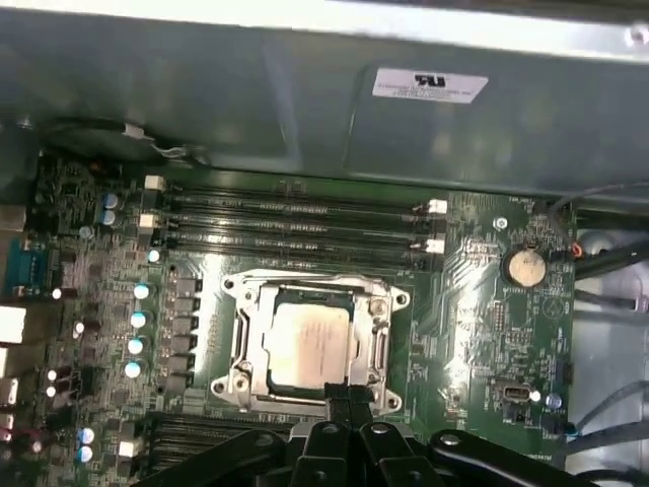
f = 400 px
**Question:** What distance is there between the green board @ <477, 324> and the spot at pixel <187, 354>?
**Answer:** 16.1 centimetres.

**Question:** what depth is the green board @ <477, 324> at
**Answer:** 22.2 centimetres.

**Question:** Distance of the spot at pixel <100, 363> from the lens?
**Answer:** 21.9 centimetres.

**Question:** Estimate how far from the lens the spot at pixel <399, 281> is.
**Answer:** 22.3 centimetres.

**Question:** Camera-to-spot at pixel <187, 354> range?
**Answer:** 21.9 centimetres.

